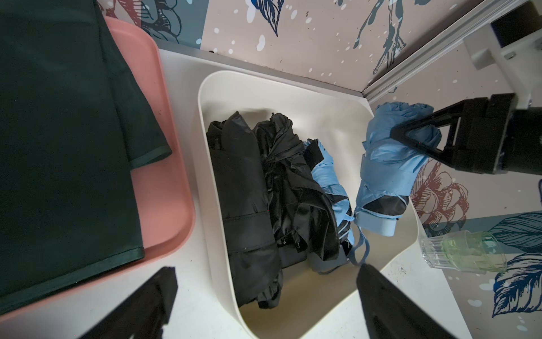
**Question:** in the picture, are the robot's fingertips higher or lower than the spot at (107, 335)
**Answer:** higher

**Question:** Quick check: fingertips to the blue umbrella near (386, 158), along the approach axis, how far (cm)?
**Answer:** 16.2

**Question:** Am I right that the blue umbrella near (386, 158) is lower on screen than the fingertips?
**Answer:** no

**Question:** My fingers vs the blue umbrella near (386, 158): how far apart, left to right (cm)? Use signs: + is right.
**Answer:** 15.5

